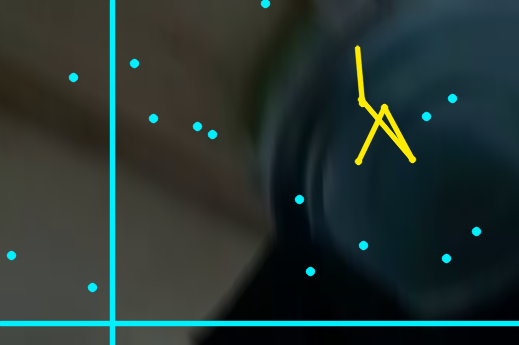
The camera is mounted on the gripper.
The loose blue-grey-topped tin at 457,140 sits 0.04 m from the gripper's fingertips.
